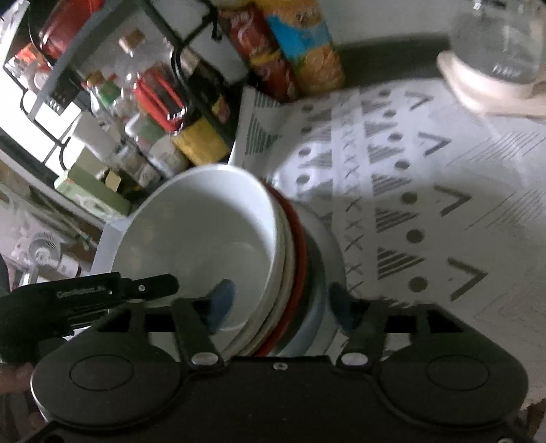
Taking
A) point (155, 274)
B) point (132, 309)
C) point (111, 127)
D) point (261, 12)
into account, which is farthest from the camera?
point (111, 127)

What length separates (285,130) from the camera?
1.249 ft

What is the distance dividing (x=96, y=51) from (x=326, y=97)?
1.656 ft

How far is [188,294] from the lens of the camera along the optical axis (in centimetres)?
18.8

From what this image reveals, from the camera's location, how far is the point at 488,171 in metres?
0.216

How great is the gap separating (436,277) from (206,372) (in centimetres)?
22.4

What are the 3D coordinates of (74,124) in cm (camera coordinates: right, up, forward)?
(-39.7, 19.3, 33.6)

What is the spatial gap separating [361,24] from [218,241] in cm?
43.5

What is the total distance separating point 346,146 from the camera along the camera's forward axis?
12.50 inches

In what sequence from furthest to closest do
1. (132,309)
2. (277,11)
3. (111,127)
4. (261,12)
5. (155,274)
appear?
(111,127)
(261,12)
(277,11)
(155,274)
(132,309)

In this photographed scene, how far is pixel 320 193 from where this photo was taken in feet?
0.986

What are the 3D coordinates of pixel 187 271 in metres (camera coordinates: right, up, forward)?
(-0.077, -0.038, 0.198)

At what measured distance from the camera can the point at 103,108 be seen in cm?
38.7

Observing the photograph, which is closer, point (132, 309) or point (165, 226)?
point (132, 309)

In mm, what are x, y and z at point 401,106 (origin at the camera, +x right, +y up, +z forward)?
(176, 173, 309)

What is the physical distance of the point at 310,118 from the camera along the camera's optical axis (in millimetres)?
372

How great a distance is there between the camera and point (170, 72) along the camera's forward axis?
10.90 inches

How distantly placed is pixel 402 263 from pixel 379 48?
382 mm

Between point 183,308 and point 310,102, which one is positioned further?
point 310,102

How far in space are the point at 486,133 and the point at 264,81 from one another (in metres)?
0.360

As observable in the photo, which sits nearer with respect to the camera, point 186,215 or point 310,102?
point 186,215

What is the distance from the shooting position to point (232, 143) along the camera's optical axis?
0.337 metres

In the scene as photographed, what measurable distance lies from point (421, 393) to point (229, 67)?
1.785 ft
